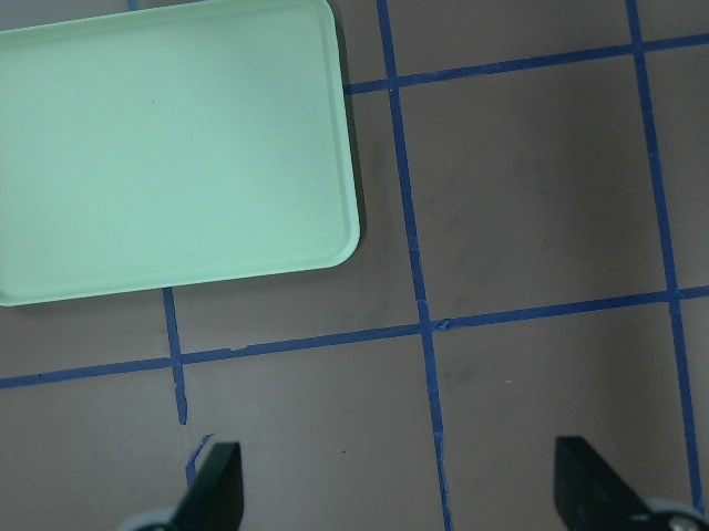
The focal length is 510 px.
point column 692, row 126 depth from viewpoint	489 mm
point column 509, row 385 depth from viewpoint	495 mm
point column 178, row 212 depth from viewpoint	501 mm
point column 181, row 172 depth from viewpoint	501 mm
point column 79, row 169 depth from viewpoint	504 mm
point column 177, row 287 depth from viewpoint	502 mm
